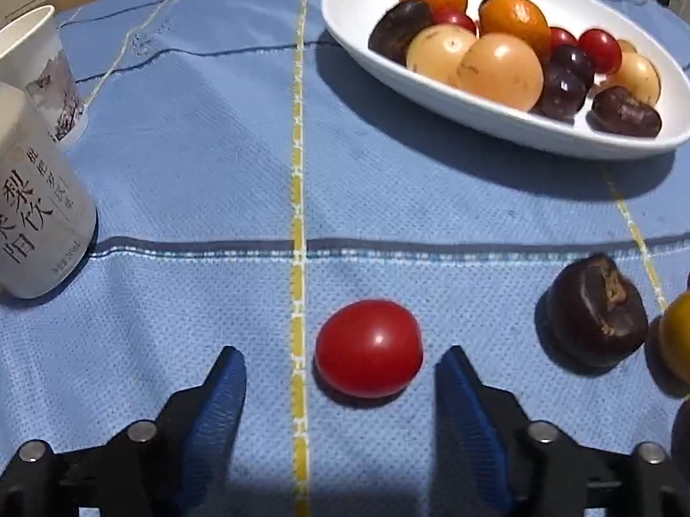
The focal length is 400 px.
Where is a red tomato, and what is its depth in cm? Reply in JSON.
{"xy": [370, 345], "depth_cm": 10.7}
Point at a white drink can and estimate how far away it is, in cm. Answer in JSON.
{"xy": [41, 232], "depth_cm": 12.5}
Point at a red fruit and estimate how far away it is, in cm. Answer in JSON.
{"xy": [598, 43], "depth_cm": 16.9}
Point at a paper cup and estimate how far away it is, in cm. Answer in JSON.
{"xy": [51, 81], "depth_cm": 16.4}
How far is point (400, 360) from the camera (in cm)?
10.8
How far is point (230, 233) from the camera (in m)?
0.16
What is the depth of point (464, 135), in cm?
18.4
